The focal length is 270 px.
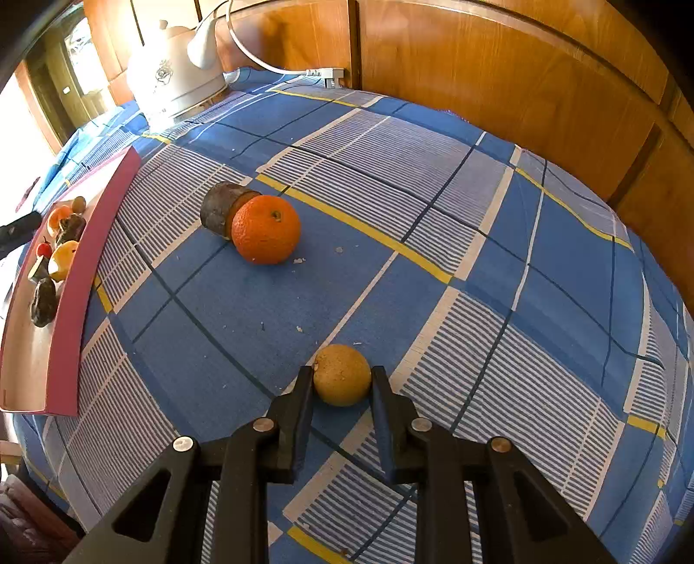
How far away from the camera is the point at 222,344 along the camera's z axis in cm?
13.1

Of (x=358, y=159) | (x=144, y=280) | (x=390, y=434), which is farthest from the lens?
(x=358, y=159)

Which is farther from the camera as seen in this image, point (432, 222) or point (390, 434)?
point (432, 222)

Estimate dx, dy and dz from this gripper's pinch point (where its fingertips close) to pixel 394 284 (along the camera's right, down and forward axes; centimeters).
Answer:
(2.8, -4.6, 1.4)

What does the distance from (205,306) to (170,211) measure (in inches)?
4.21

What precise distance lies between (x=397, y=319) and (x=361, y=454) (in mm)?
69

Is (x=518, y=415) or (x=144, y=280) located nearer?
(x=518, y=415)

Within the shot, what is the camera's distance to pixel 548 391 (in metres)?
0.11

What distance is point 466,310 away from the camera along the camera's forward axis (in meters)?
0.13

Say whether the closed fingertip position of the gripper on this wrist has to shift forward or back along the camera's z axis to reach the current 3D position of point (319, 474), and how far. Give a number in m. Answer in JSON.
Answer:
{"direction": "back", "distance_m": 0.027}

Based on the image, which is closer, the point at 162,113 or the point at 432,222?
the point at 432,222

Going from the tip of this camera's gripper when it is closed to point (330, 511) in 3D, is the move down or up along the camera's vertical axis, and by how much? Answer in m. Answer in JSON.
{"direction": "down", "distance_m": 0.057}

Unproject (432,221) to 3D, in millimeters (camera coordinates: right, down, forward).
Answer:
(60, -53, 162)

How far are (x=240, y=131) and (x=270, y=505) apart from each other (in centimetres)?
31.4

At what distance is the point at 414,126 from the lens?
218 millimetres

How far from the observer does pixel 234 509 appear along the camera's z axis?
1.69 inches

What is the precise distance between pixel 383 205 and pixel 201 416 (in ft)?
0.55

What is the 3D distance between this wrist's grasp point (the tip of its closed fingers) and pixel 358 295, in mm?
43

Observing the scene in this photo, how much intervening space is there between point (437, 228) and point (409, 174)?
57 millimetres

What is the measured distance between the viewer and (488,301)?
13.6 centimetres

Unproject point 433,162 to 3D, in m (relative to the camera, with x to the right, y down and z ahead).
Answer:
(0.077, -0.116, 0.190)

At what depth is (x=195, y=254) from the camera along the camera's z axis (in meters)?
0.16

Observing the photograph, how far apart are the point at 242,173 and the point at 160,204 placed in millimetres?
81

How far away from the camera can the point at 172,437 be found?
0.351 ft

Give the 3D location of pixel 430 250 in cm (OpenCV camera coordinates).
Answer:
(5.4, -3.1, 15.2)

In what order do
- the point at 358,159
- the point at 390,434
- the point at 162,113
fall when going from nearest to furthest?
the point at 390,434, the point at 358,159, the point at 162,113

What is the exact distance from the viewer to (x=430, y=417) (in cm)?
11.2
